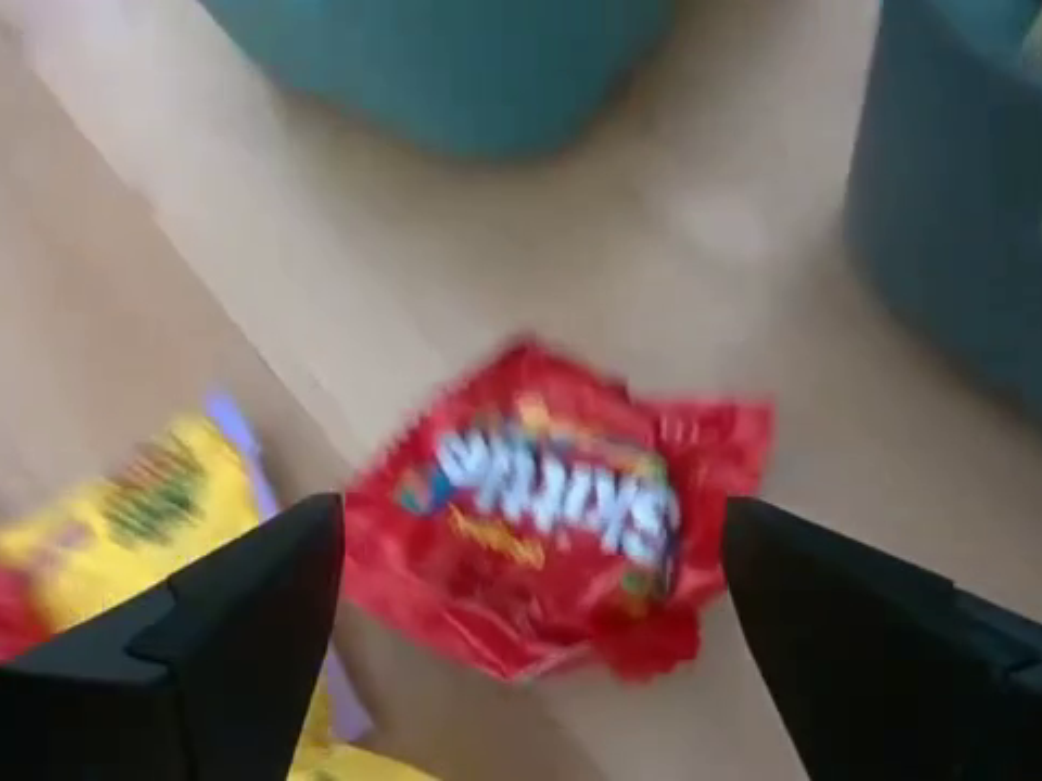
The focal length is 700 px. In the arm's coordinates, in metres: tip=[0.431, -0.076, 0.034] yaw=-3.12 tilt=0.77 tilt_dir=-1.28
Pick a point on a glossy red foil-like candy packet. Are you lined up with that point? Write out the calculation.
Glossy red foil-like candy packet: at (537, 506)
Spot straight below the gripper: (555, 537)
Error right in the image ≈ -0.003 m
Error up in the image ≈ 0.006 m
Image right, in the arm's axes = (cos(yaw), sin(yaw)) = (cos(-3.12), sin(-3.12)) = (-1.000, -0.022)
Image up, in the arm's axes = (-sin(yaw), cos(yaw)) = (0.022, -1.000)
Move = error right × image right + error up × image up = -0.003 × (-1.000, -0.022) + 0.006 × (0.022, -1.000) = (0.003, -0.006) m
New position = tip + move = (0.431, -0.076) + (0.003, -0.006) = (0.434, -0.082) m
Length of the move = √(0.003² + (-0.006)²) = 0.007 m
Lined up (within 0.02 m)? 0.007 < 0.02, so yes
